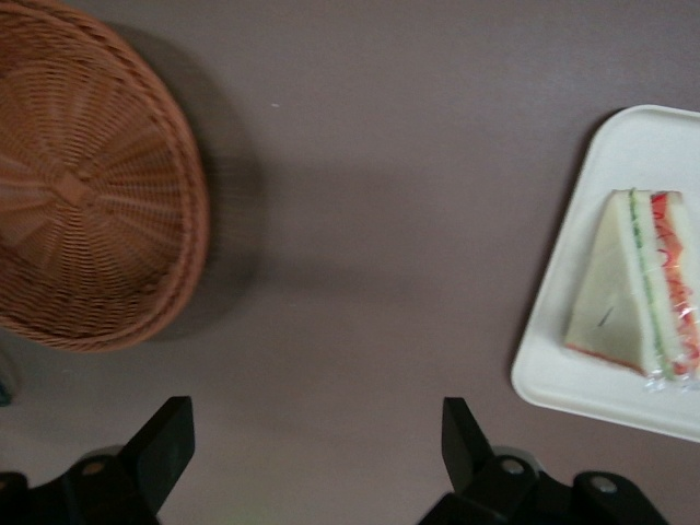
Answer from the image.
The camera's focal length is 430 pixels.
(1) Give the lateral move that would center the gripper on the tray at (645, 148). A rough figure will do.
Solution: 0.24 m right
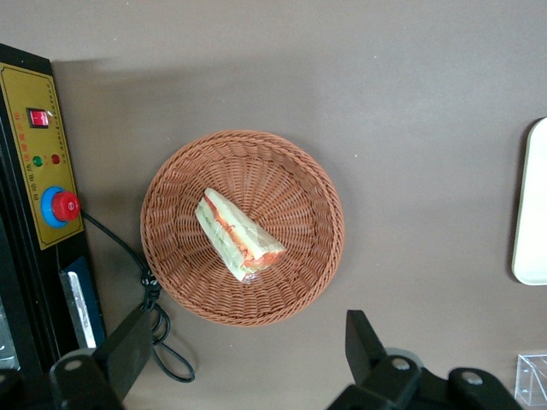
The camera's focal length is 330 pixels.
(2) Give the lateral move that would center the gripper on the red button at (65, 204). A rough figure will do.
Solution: 0.27 m left
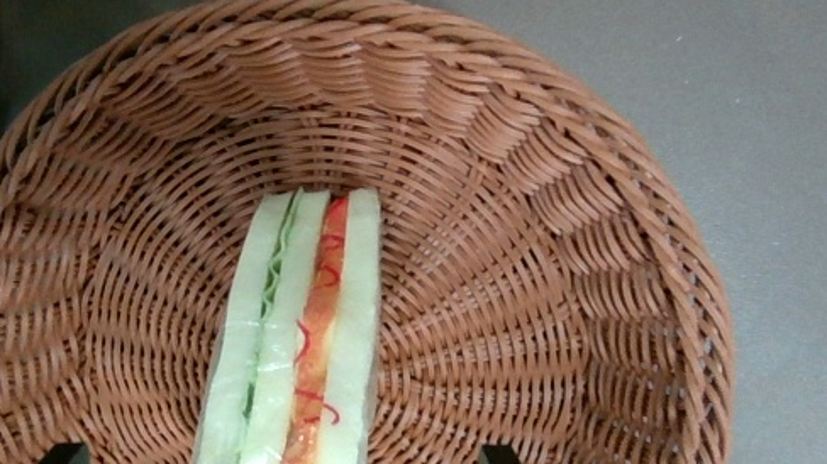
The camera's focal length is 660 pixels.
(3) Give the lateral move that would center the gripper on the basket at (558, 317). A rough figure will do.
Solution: 0.10 m right
